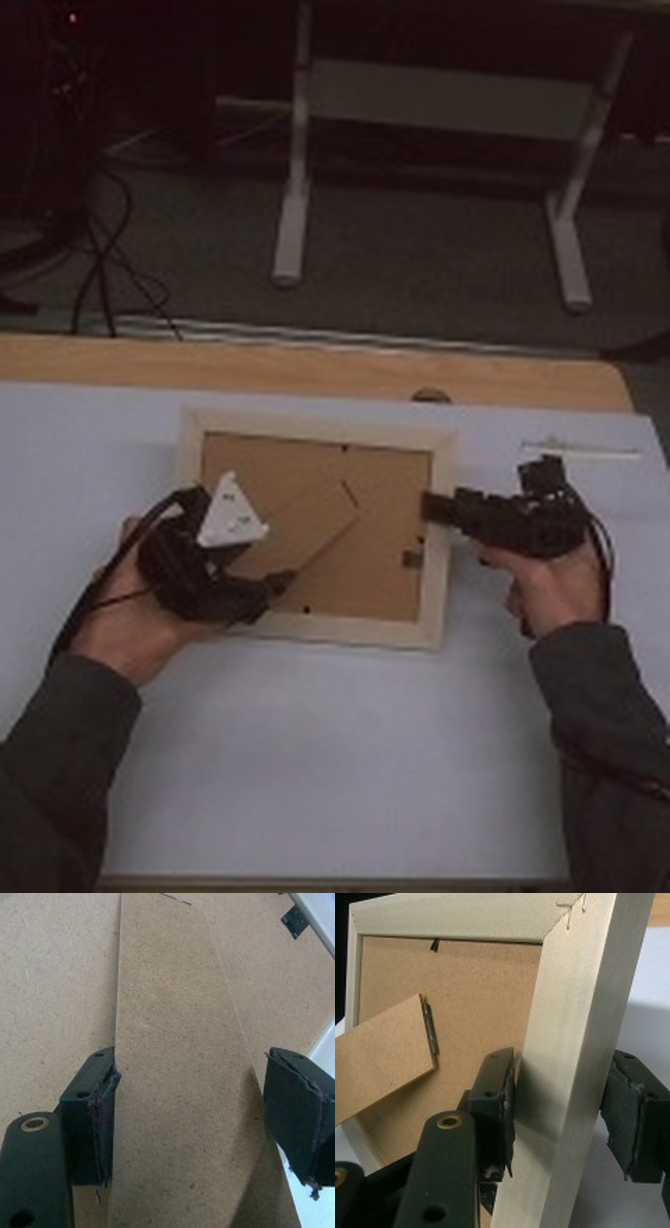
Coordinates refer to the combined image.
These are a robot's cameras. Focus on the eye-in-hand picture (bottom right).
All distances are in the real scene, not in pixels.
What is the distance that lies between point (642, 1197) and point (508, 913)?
15.2cm

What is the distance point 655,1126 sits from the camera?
71mm

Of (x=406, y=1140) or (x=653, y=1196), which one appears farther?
(x=406, y=1140)

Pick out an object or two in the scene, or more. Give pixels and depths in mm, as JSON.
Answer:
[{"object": "stand", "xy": [351, 1066], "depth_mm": 202}]

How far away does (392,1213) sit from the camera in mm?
62

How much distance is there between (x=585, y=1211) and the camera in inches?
6.48

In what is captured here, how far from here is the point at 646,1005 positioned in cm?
21.6

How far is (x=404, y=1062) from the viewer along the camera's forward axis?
178mm

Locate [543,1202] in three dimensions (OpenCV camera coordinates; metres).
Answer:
(0.013, 0.043, 0.091)

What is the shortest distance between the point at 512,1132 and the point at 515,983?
0.054 metres

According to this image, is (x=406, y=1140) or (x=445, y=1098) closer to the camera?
(x=445, y=1098)

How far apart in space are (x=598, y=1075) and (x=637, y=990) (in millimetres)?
174

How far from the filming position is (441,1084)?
168 millimetres

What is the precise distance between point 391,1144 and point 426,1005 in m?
0.109

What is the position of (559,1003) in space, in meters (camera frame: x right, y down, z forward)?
(0.016, -0.016, 0.084)

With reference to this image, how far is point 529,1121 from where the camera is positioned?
93 millimetres

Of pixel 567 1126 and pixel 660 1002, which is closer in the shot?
pixel 567 1126

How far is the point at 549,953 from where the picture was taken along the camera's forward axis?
3.38 inches
